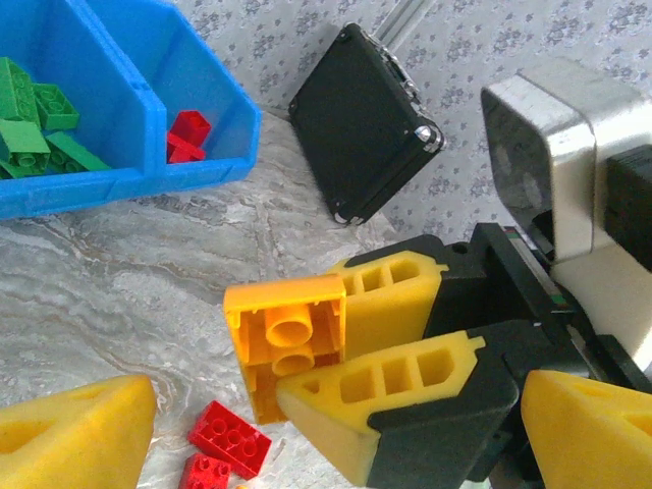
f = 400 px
How much left-right adjustment before the fingers are lined up with the blue tray at (103, 56)? (in metres) Number only. Count right as positive.
-0.227
How much left-right adjustment before the fingers are lined up with the red lego at (222, 435)? (in metres) Number only. Positive means right.
-0.093
In this wrist-cam shot, should you move up or down to point straight at the blue tray at (103, 56)?
up
How much higher or lower than the tool line is the red lego at (222, 435), as seen by the wrist camera? (in metres) Number only. Use signs: + is up.
-0.211
How far is the blue tray at (103, 56) in front of your fingers, counting only the gripper's forward direction? (in metres) Number only.
0.354
If the gripper moves 0.21 m in the direction it points, is it still short of the red lego at (222, 435), or not? Reply YES or NO.
NO
